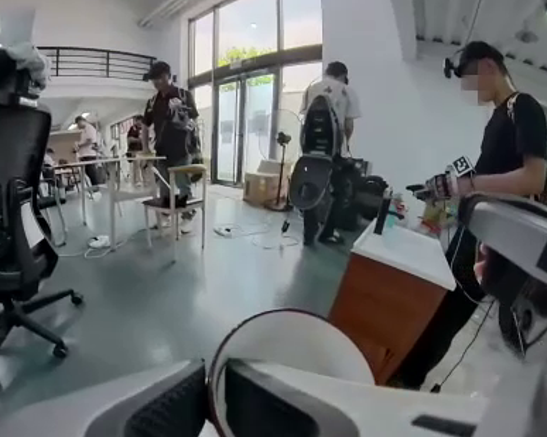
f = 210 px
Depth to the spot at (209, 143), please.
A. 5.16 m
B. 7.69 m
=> A. 5.16 m
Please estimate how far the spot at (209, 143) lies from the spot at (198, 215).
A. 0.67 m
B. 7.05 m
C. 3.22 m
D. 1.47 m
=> C. 3.22 m
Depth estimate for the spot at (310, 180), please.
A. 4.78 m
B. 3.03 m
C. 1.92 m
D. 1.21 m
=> C. 1.92 m
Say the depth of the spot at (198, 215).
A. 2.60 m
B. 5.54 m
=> A. 2.60 m
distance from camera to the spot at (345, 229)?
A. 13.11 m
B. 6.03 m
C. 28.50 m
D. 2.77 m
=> D. 2.77 m
